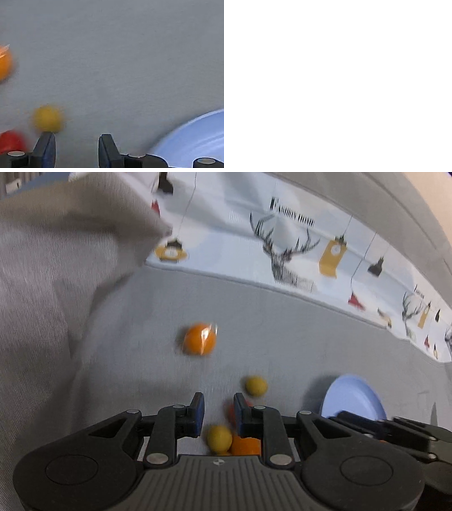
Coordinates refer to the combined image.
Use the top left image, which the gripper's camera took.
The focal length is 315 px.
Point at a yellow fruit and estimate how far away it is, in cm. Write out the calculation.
Pixel: (47, 117)
Endpoints: (32, 117), (64, 120)
Span in pixels = √((64 − 32)² + (120 − 117)²) = 32 px
True span ≈ 2.9 cm
Distance from the camera = focal length × true span / span in pixels = 315 × 2.9 / 32 = 28.5 cm
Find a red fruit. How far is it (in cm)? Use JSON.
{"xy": [9, 141], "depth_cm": 26.0}
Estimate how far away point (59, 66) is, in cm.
33.7
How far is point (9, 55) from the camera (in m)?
0.329
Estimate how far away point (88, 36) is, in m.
0.358
